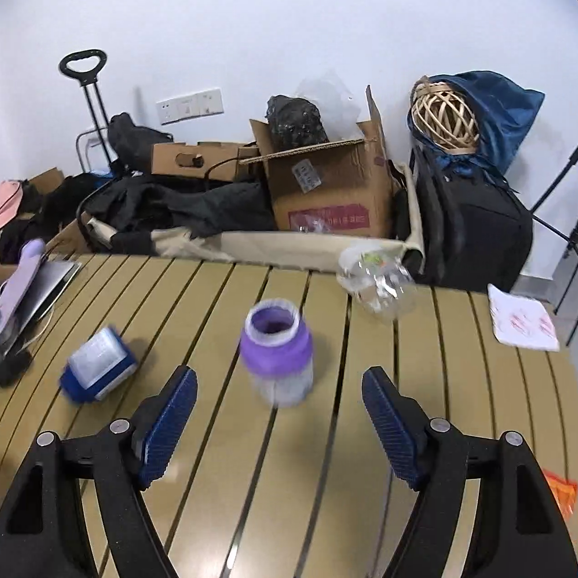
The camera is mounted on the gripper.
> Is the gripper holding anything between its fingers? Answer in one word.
No
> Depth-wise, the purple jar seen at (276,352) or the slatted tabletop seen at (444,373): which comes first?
purple jar
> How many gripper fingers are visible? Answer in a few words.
Two gripper fingers.
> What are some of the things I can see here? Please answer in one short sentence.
There is a purple and white jar, a blue container, a clear plastic container, a slatted table, cardboard boxes, a black bag and a robot gripper.
